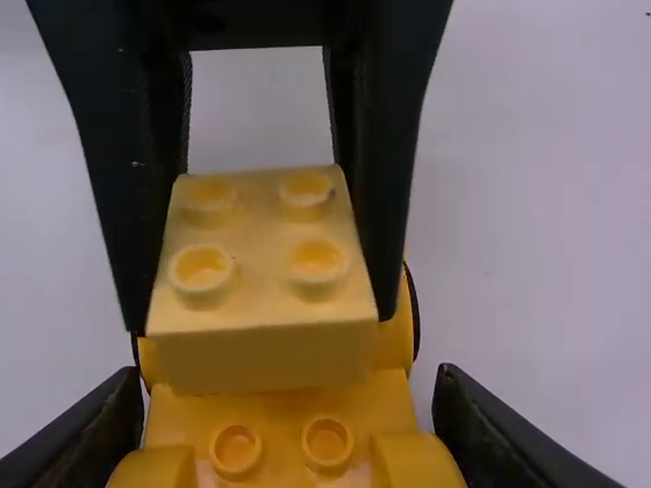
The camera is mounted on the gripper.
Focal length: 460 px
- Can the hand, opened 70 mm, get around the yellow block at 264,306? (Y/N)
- Y.
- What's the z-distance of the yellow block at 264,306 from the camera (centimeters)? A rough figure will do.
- About 7 cm.
